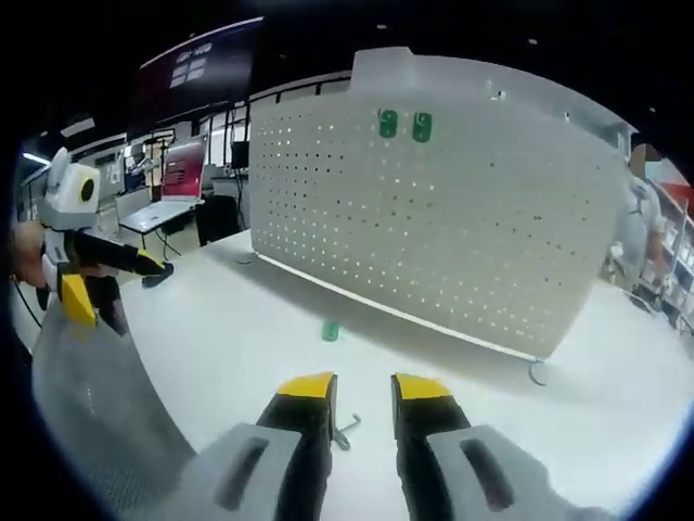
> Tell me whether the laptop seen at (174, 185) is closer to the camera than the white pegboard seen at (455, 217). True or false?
False.
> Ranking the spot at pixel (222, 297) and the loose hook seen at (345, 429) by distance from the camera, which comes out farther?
It would be the spot at pixel (222, 297).
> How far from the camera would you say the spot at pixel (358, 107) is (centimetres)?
The camera is 29.9 cm from the spot at pixel (358, 107).
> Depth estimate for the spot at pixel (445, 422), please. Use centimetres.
Maybe 6.1 cm.
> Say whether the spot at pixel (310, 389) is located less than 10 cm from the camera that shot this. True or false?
True.
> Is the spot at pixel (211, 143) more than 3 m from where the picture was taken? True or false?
True.
